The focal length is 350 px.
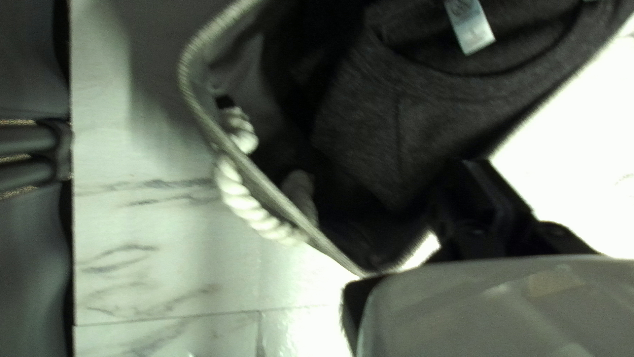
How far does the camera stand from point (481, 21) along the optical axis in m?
0.249

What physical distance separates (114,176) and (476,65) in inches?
11.51

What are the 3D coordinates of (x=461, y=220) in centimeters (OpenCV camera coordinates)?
(4.8, 1.1, 12.2)

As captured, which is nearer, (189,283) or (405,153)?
(405,153)

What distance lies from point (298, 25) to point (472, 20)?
126mm

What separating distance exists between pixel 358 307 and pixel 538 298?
0.043 metres

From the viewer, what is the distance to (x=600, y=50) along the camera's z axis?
26.1 cm

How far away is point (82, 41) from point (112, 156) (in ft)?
0.293

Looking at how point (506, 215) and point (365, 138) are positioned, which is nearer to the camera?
point (506, 215)

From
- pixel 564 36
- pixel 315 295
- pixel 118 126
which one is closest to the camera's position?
pixel 564 36

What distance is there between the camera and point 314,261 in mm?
360

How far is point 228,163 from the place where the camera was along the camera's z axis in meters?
0.213

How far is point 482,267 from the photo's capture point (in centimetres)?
8.1

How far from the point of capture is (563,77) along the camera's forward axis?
26.3cm

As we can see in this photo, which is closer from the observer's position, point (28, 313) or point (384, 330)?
point (384, 330)

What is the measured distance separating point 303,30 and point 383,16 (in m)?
0.064

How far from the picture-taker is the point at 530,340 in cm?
6.5

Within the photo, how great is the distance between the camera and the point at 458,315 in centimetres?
7.1

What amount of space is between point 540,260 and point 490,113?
209 millimetres

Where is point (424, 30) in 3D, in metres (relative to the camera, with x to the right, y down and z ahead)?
(0.075, -0.112, 0.257)

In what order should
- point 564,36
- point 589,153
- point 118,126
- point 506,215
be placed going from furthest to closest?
point 589,153 → point 118,126 → point 564,36 → point 506,215

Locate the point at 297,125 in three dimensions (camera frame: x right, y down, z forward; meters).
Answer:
(-0.018, -0.050, 0.291)

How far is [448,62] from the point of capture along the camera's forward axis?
0.256m
